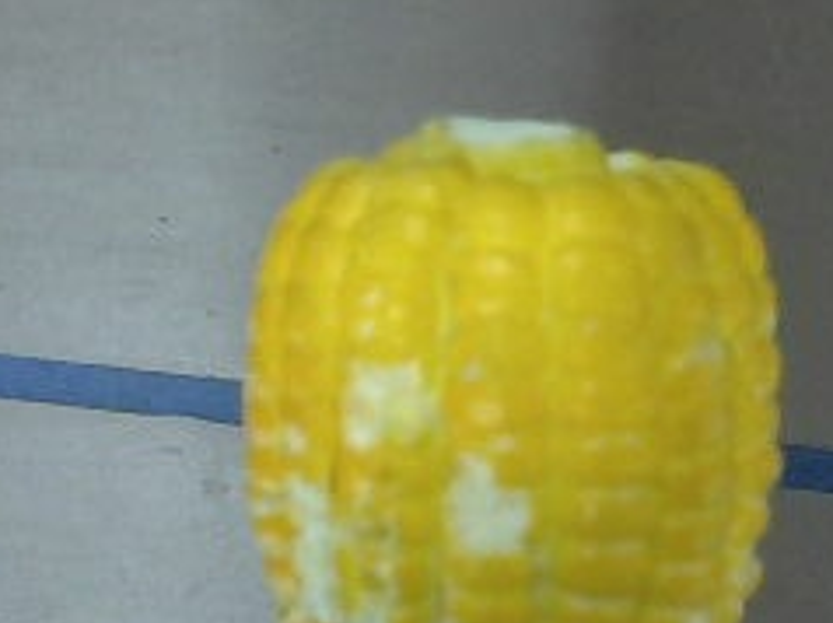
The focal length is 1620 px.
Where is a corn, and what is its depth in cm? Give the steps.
Pixel: (509, 404)
Opposite edges: (267, 572), (757, 572)
Span in pixels = 757 − 267 = 490 px
Physical span ≈ 4.5 cm
Distance = focal length × physical span ÷ span in pixels = 1620 × 4.5 ÷ 490 = 14.9 cm
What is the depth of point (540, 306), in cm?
13.9
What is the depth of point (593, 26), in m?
0.339
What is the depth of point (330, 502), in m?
0.143
